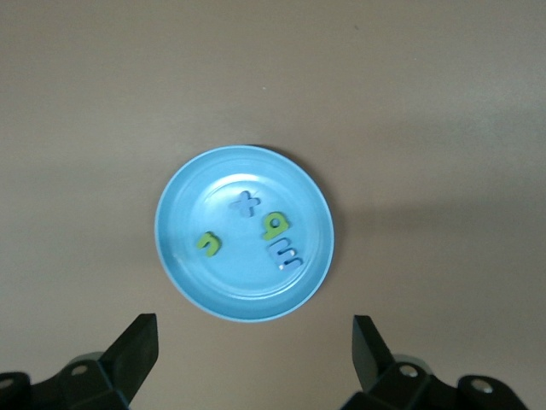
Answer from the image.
To point the jaws dead-on at the green small letter at (275, 225), how much should they move horizontally and vertically in the gripper frame? Round it.
right by 0 inches, up by 1 inch
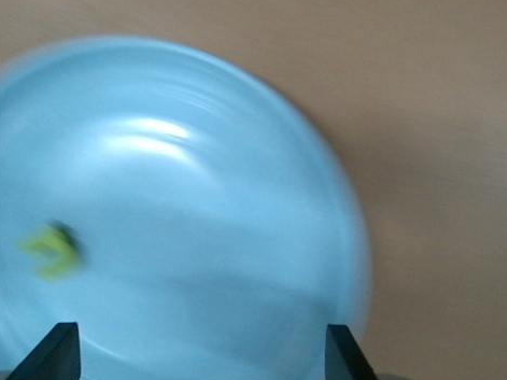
To point the jaws dead-on at the blurred small green letter, how much should they move horizontally and vertically in the gripper frame? Round it.
left by 3 inches, up by 1 inch
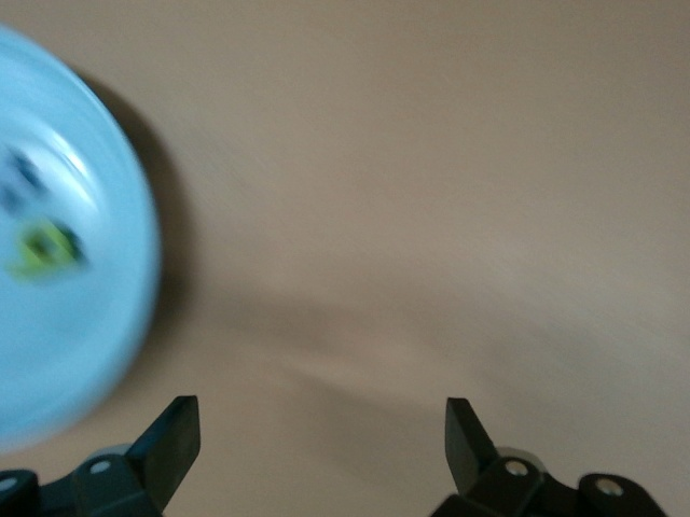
To point the jaws dead-on at the blue plate at (65, 322), how much should they move horizontally and vertically in the gripper frame? Round it.
left by 5 inches, up by 1 inch
